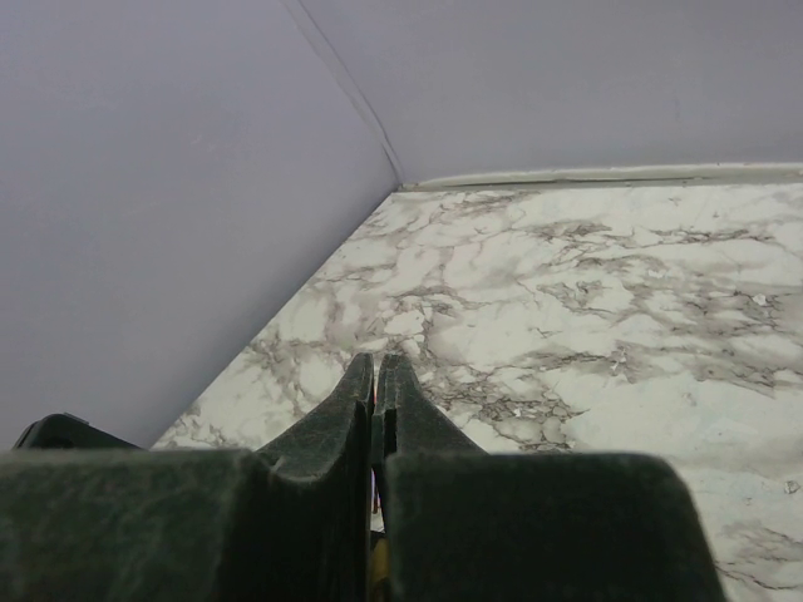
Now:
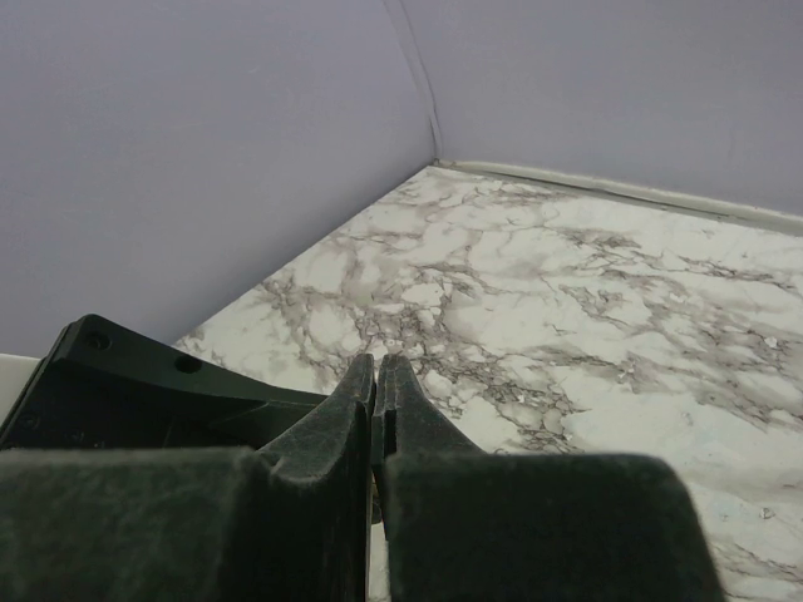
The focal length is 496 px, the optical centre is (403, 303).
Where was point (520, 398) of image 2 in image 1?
[516, 412]
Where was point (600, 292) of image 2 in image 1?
[578, 284]
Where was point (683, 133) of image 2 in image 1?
[627, 107]
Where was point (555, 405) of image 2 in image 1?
[552, 413]
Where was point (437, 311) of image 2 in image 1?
[420, 338]
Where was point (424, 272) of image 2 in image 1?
[403, 301]
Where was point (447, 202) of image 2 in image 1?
[415, 225]
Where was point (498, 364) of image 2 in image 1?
[489, 380]
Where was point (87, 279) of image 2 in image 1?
[72, 379]
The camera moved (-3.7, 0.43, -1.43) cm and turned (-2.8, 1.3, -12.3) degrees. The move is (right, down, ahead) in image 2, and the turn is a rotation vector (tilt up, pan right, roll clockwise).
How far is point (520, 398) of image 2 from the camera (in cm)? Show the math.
Same point in image 1: (516, 412)
Lens distortion: small
With the camera's turn undone = (516, 412) rotated by (2.8, -1.3, 12.3) degrees = (480, 407)
Shift in x = 480 − 520 = -40 px
Pixels from centre = 480 − 403 = 77 px
Depth = (focal length × move right − pixels from centre × move ahead) / shift = (496 × (-3.7) − 77 × (-1.43)) / (-40) = (-1835.2 − (-110.11)) / (-40) = -1725.09 / (-40) = 43.1 cm
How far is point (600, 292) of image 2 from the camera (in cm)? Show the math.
Same point in image 1: (578, 284)
Lens distortion: small
With the camera's turn undone = (578, 284) rotated by (2.8, -1.3, 12.3) degrees = (568, 296)
Shift in x = 568 − 600 = -32 px
Pixels from centre = 568 − 403 = 165 px
Depth = (focal length × move right − pixels from centre × move ahead) / shift = (496 × (-3.7) − 165 × (-1.43)) / (-32) = (-1835.2 − (-235.95)) / (-32) = -1599.25 / (-32) = 50.0 cm
